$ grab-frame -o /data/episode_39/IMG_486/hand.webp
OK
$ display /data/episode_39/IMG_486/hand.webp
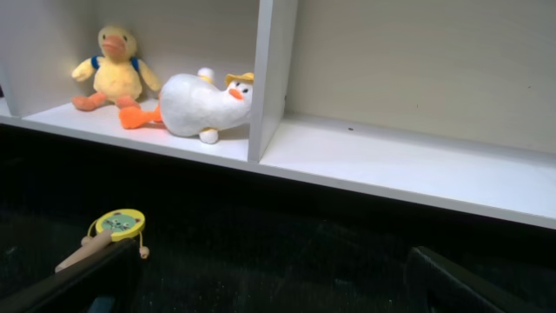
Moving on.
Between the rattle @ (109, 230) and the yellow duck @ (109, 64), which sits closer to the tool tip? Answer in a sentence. The closer one is the rattle.
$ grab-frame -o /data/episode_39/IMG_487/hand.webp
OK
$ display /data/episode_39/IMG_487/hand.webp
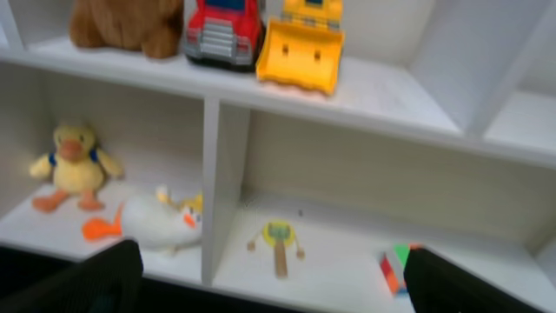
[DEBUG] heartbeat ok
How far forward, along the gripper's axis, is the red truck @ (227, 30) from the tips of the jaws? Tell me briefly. About 21.9 cm.
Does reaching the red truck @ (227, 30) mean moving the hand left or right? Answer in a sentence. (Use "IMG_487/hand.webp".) Pretty sure it's left.
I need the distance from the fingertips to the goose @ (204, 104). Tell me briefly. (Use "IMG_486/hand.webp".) About 26.5 cm.
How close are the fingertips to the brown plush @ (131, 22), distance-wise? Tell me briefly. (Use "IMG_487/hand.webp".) 27.3 cm.
